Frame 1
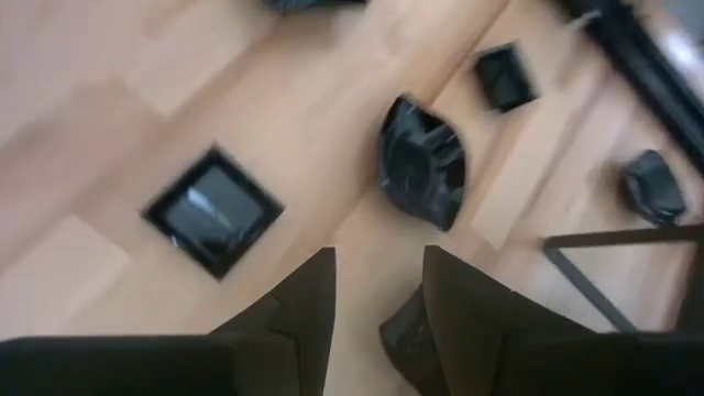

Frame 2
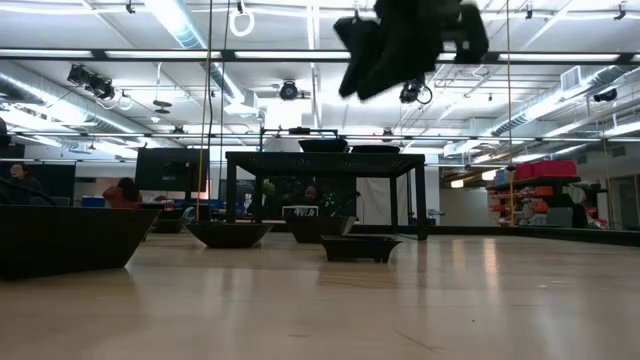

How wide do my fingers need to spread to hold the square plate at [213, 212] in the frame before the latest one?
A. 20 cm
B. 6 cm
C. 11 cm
B.
